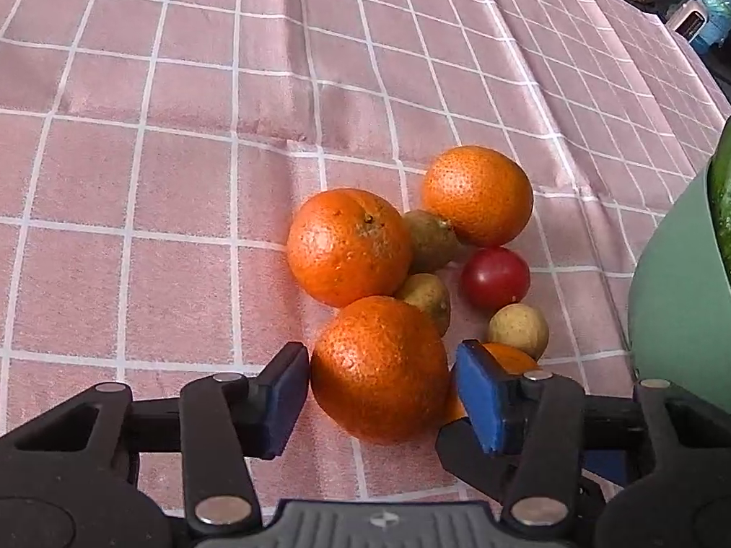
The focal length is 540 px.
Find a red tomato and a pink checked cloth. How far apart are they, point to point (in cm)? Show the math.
Red tomato: pixel (494, 279), depth ≈ 21.1 cm
Pink checked cloth: pixel (85, 61), depth ≈ 20.0 cm
Difference in the image plane ≈ 19.7 cm
Depth difference = 21.1 - 20.0 = 1.1 cm
Distance = √(difference in the image plane² + depth difference²) = √(19.7² + 1.1²) = 19.7 cm
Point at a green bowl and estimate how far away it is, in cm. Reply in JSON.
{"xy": [687, 331], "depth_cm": 19.4}
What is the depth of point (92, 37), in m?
0.208
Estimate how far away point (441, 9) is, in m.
0.351
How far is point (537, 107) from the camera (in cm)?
32.9
